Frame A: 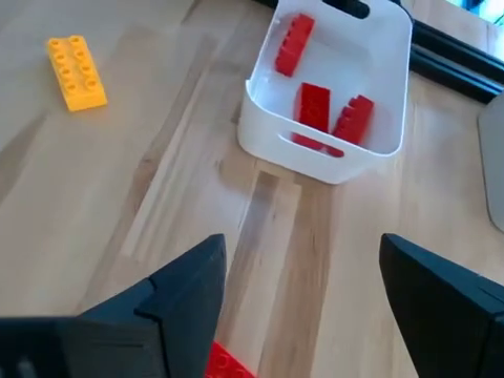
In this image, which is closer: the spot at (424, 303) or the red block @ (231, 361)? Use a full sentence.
In the comparison between the spot at (424, 303) and the red block @ (231, 361), the closer to the camera is the spot at (424, 303).
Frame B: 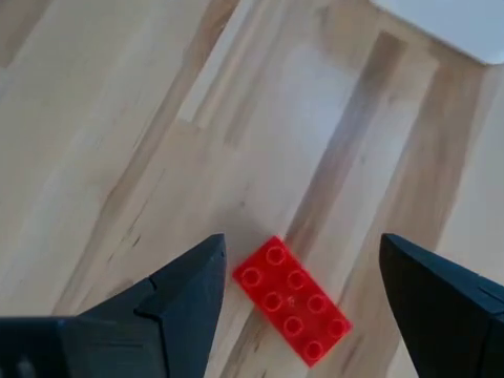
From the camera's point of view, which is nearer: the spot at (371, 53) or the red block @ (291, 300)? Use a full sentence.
Depth-wise, of the spot at (371, 53) and the red block @ (291, 300), the nearer is the red block @ (291, 300).
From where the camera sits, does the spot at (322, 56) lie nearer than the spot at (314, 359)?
no
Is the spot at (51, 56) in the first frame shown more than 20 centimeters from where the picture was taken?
yes
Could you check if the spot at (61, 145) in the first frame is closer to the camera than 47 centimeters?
yes
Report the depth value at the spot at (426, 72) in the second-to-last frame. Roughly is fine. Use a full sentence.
As far as I can tell, the spot at (426, 72) in the second-to-last frame is 43 centimeters from the camera.
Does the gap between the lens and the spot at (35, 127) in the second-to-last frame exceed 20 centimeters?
yes
